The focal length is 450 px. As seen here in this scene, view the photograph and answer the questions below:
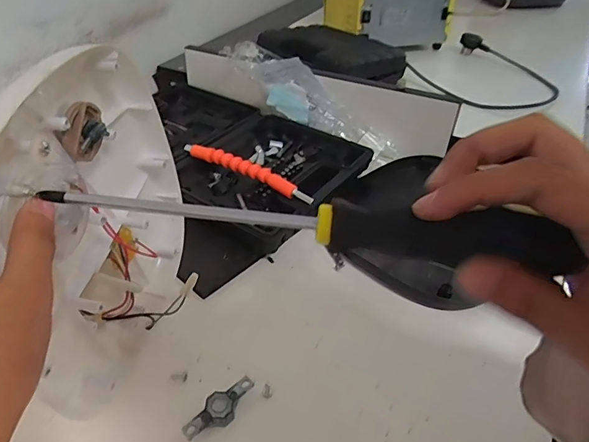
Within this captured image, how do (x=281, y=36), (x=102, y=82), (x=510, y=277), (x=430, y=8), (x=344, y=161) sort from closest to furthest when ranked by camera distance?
(x=510, y=277) → (x=102, y=82) → (x=344, y=161) → (x=281, y=36) → (x=430, y=8)

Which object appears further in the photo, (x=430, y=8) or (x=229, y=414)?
(x=430, y=8)

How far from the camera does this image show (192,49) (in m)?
0.639

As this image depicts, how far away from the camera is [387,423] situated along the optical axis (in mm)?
326

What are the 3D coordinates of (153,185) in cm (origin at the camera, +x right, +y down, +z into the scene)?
(-12.1, -3.1, 37.7)

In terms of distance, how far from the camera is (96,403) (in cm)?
31.0

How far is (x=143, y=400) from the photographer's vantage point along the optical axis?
12.71 inches

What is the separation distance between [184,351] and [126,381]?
48mm

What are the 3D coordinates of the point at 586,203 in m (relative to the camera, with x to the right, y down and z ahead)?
(0.101, -0.006, 0.164)

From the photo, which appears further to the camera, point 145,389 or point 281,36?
point 281,36

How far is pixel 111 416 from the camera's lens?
309mm

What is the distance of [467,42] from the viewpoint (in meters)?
0.855

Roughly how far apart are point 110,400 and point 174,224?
0.492 feet

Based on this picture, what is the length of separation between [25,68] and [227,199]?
15.45 inches

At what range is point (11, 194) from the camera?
192 mm

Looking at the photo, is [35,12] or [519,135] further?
[35,12]

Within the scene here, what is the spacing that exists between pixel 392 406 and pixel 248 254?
184 millimetres

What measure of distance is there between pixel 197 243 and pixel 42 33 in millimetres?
443

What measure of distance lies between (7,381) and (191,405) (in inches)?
8.38

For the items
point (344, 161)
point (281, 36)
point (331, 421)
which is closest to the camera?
point (331, 421)

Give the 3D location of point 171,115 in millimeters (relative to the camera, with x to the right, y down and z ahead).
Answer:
(-178, -153, 635)

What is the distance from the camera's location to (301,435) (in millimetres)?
316

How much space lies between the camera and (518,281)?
0.564 feet
